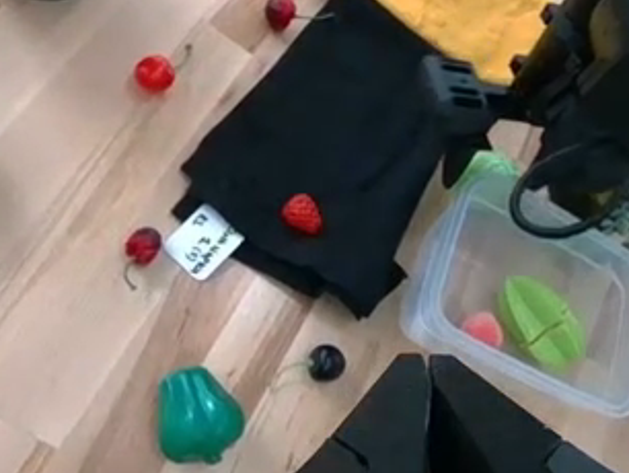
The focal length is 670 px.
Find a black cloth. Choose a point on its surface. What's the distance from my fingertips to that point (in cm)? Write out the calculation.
Where the fingertips would meet: at (438, 390), depth: about 11.0 cm
Black cloth: at (323, 134), depth: about 49.4 cm
Ahead = object depth - fingertip depth = 49.4 - 11.0 = 38.4 cm
Right of the fingertips: about -4.9 cm
Down from the fingertips: about -12.2 cm
Distance = sqrt(ahead^2 + right^2 + down^2) = sqrt(38.4^2 + (-4.9)^2 + (-12.2)^2) = 40.6 cm
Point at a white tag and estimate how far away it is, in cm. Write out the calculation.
Pixel: (204, 239)
Edges: (181, 264), (224, 221)
Apparent span = sqrt((224 - 181)^2 + (264 - 221)^2) = 61 px
Actual span: about 4.1 cm
Depth = focal length * actual span / apparent span = 670 * 4.1 / 61 = 45.0 cm
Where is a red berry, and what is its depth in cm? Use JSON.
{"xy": [155, 73], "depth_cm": 43.9}
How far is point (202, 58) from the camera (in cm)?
47.7
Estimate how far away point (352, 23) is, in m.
0.527
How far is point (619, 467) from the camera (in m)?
0.542
